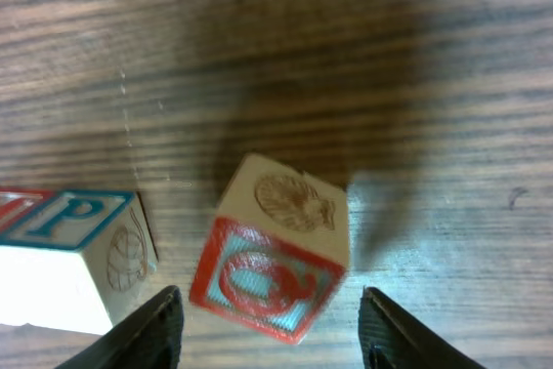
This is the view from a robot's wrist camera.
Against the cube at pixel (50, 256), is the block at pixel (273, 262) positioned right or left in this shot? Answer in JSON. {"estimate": "right"}
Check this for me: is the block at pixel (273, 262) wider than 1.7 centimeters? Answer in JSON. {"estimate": true}
